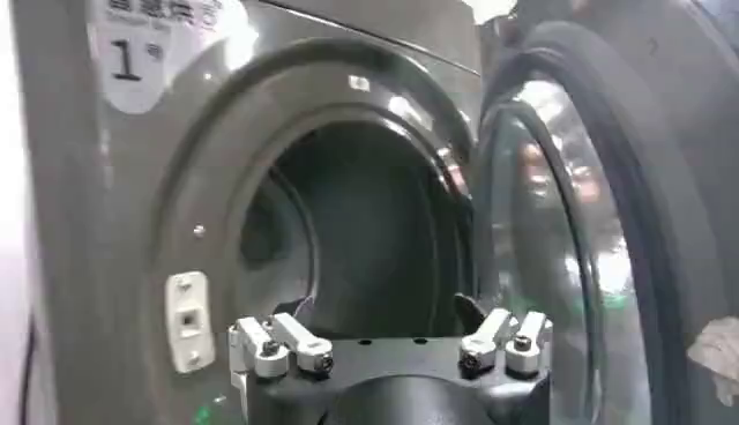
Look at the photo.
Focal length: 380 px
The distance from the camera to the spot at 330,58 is 45.4 cm.
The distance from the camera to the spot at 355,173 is 50.3 cm.
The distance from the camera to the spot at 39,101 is 29.1 cm.
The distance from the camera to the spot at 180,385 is 32.7 cm.
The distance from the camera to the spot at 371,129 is 51.2 cm.
